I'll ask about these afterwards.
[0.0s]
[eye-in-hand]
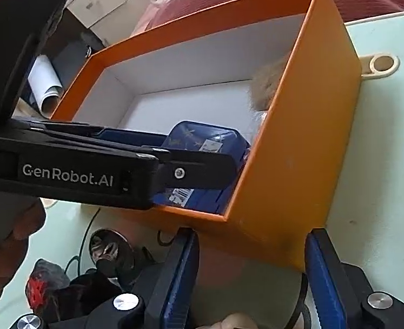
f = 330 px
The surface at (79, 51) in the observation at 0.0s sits one hundred seventy-four centimetres from the camera.
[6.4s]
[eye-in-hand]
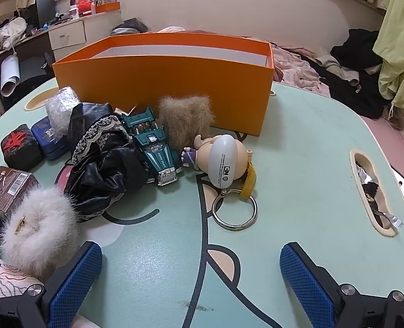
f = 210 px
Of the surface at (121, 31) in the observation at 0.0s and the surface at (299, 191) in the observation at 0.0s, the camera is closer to the surface at (299, 191) in the observation at 0.0s.
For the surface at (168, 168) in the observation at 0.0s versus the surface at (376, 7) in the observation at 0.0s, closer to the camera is the surface at (168, 168) in the observation at 0.0s.
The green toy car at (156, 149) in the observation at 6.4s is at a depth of fourteen centimetres.
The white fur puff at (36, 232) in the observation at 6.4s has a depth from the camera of eight centimetres.
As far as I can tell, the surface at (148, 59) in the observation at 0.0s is twenty-eight centimetres from the camera.
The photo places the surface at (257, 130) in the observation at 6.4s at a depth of nineteen centimetres.
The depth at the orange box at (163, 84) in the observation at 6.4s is nineteen centimetres.
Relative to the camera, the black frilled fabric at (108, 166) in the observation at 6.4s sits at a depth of twelve centimetres.
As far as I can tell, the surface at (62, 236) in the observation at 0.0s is thirty-two centimetres from the camera.
